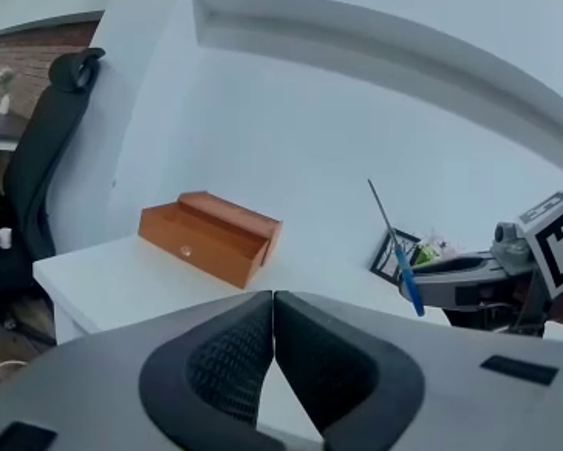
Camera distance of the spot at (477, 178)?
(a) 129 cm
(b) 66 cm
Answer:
b
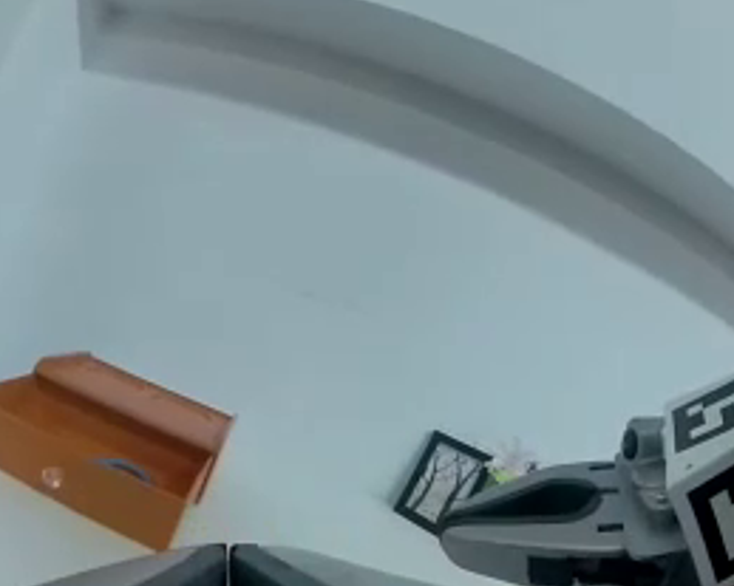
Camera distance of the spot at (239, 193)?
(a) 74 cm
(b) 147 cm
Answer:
a
